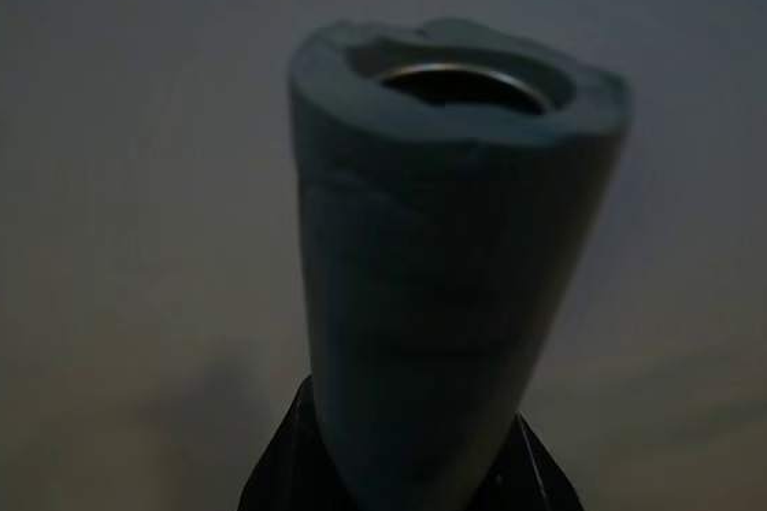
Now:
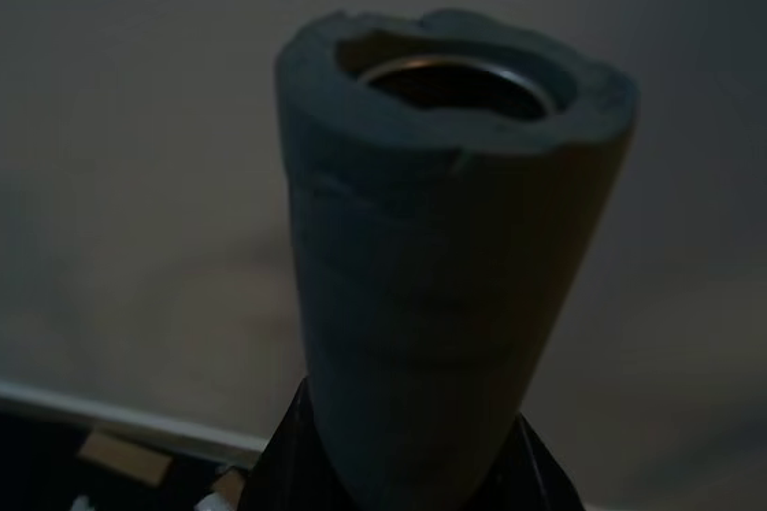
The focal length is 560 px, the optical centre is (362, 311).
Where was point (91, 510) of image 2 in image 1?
out of view
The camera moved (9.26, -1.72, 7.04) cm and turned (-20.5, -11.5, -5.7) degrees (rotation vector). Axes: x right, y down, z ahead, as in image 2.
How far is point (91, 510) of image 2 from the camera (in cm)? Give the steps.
Match in image 1: out of view, so can't triangulate
Estimated depth: about 69.9 cm
